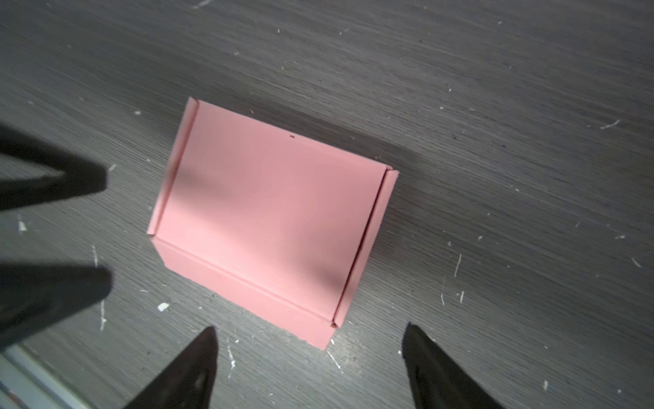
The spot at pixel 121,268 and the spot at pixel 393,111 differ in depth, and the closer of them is the spot at pixel 393,111.
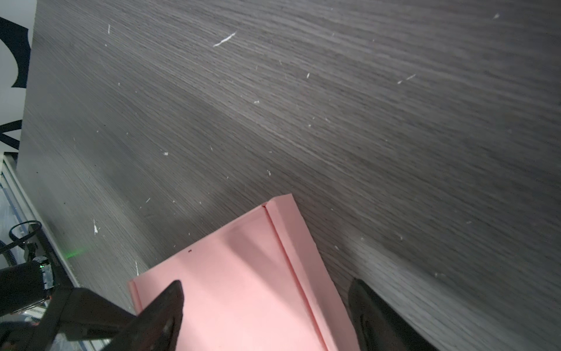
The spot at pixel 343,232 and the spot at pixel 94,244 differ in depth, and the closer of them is the spot at pixel 343,232.
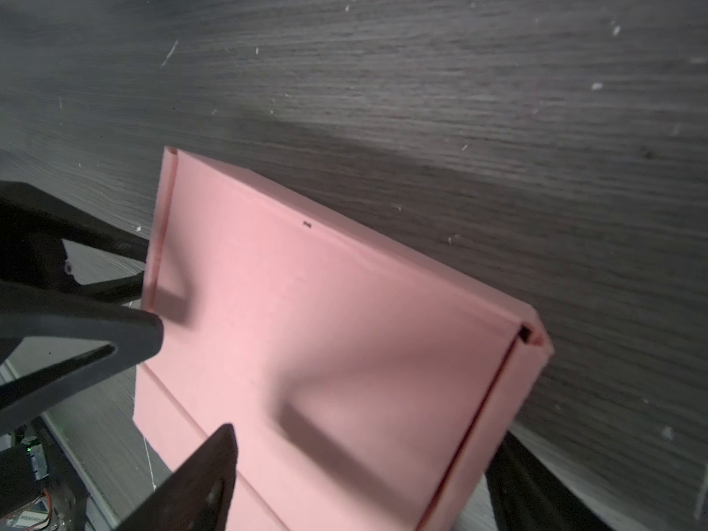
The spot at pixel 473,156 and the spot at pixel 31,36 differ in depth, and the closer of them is the spot at pixel 473,156.
